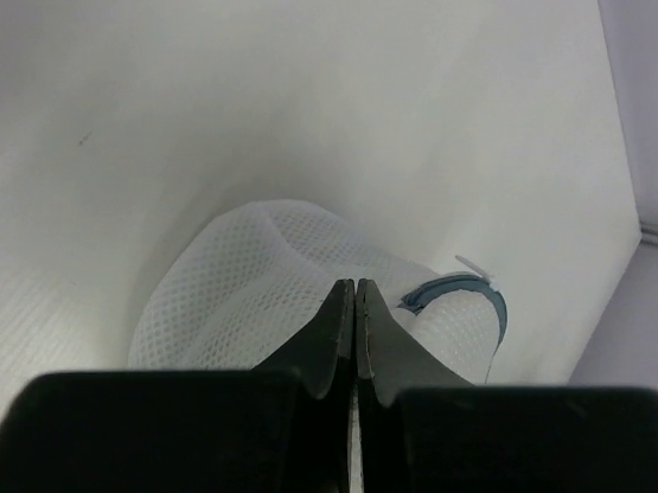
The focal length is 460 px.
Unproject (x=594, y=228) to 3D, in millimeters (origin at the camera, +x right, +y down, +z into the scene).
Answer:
(363, -25, 612)

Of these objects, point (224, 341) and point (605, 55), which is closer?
point (224, 341)

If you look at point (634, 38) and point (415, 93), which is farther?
point (634, 38)

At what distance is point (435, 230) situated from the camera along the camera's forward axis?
15.31 inches

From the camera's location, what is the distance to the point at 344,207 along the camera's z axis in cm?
31.9

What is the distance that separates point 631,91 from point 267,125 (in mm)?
518

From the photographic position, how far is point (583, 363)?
2.462 ft

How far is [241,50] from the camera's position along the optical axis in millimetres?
242

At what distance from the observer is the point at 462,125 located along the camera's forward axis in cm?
37.3

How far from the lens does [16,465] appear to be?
0.105 ft

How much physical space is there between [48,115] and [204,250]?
0.304 feet

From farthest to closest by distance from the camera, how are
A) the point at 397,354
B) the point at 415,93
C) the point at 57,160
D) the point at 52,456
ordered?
the point at 415,93 → the point at 57,160 → the point at 397,354 → the point at 52,456

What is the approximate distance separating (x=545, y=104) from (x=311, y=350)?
0.450 metres

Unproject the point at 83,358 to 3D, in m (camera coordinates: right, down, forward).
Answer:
(-0.123, 0.056, 0.238)

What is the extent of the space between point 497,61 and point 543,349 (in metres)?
0.407

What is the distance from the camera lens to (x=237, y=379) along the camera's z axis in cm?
3.5

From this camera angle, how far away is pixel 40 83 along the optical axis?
0.638 feet
